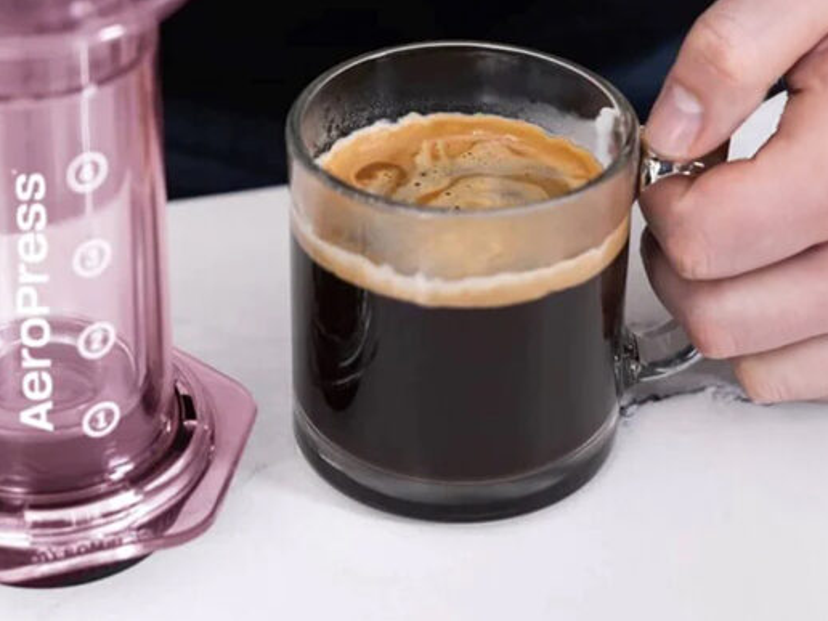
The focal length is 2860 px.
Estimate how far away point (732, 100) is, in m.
0.698
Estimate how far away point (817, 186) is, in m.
0.716
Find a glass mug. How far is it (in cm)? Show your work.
Pixel: (464, 292)
Endpoints: (454, 517), (477, 45)
Size in the image = √((477 − 454)² + (517 − 45)²) = 473 px
Real size ≈ 11.4 cm
Depth = focal length × real size ÷ size in the image = 2860 × 11.4 ÷ 473 = 68.9 cm
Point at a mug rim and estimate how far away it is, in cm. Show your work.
Pixel: (448, 214)
Endpoints: (284, 130), (637, 130)
Size in the image = 637 − 284 = 353 px
Real size ≈ 8.5 cm
Depth = focal length × real size ÷ size in the image = 2860 × 8.5 ÷ 353 = 68.9 cm
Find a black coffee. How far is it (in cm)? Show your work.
Pixel: (459, 336)
Endpoints: (443, 515), (469, 117)
Size in the image = √((469 − 443)² + (515 − 117)²) = 399 px
Real size ≈ 9.7 cm
Depth = focal length × real size ÷ size in the image = 2860 × 9.7 ÷ 399 = 69.5 cm
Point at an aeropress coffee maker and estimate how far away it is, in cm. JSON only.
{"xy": [34, 233], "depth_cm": 67.0}
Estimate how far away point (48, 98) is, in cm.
65.5
